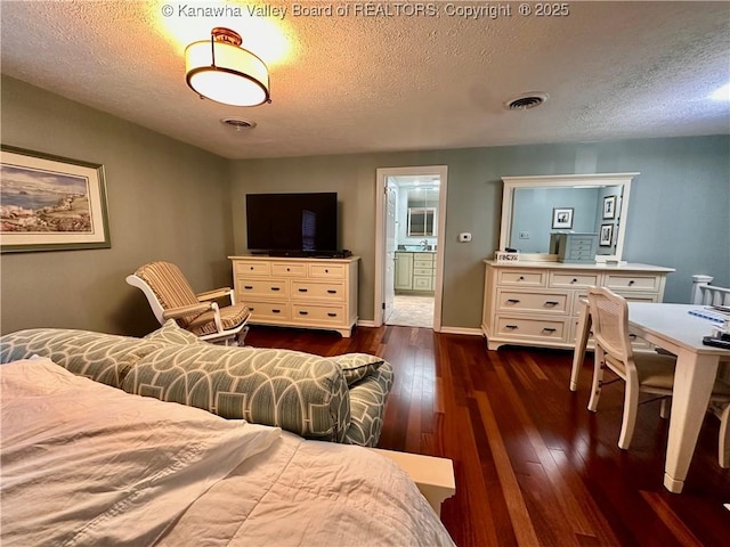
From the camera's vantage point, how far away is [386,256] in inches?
148

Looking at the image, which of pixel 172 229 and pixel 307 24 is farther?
pixel 172 229

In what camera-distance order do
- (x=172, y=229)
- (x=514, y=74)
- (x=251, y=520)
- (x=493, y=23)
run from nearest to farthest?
1. (x=251, y=520)
2. (x=493, y=23)
3. (x=514, y=74)
4. (x=172, y=229)

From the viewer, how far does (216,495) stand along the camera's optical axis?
0.56m

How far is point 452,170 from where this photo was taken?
3.32 m

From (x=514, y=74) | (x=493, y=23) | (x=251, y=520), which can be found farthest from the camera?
(x=514, y=74)

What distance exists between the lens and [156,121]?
253cm

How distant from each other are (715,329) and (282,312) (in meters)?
3.43

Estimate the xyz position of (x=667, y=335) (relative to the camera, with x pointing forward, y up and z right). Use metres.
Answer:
(1.42, -0.30, 1.48)

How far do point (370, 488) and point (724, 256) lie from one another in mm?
4242

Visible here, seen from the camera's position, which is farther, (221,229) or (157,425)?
(221,229)

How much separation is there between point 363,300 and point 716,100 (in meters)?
3.41

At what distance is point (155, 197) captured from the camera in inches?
111

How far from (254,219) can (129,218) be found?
4.20 feet

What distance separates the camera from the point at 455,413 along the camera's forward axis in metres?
1.97

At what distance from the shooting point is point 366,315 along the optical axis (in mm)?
3785

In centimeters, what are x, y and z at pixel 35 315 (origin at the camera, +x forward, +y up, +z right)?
(201, -29, -227)

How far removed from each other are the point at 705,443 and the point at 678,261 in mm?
2102

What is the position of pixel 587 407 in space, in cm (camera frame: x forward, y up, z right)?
(203, -93, 155)

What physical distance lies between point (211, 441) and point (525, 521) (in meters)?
1.37

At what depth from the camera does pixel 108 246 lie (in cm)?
244

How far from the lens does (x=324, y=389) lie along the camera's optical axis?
2.43 feet

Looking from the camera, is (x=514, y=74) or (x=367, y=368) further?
(x=514, y=74)
